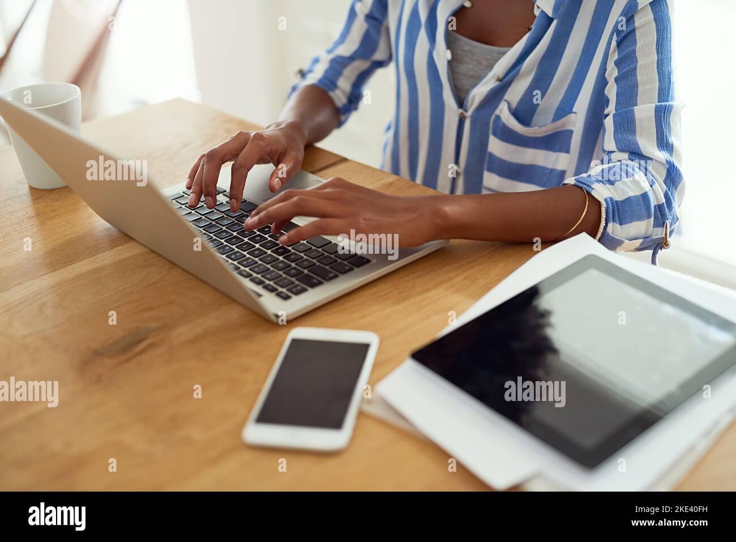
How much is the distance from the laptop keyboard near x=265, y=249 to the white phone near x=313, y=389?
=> around 226 mm
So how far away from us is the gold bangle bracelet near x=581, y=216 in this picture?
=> around 1075 mm
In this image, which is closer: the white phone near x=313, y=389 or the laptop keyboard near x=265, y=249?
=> the white phone
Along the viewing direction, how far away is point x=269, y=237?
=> around 1062 mm
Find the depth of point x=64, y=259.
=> around 1068 mm
